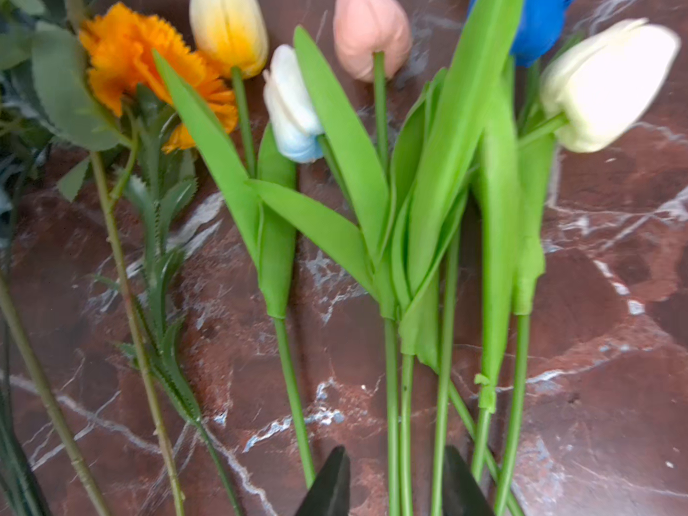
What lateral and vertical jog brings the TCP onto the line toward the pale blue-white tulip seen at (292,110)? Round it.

2 in to the left, 3 in up

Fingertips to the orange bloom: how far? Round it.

approx. 7 in

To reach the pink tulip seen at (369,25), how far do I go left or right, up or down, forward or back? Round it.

0 in to the left, 4 in up, 4 in forward

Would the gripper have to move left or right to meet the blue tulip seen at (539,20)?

right

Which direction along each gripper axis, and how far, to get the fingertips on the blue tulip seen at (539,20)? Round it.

2 in to the right, 4 in up, 4 in forward

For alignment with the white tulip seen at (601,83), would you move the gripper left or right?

right

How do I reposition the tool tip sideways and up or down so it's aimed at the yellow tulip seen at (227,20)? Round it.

3 in to the left, 5 in up

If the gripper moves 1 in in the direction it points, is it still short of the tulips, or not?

yes

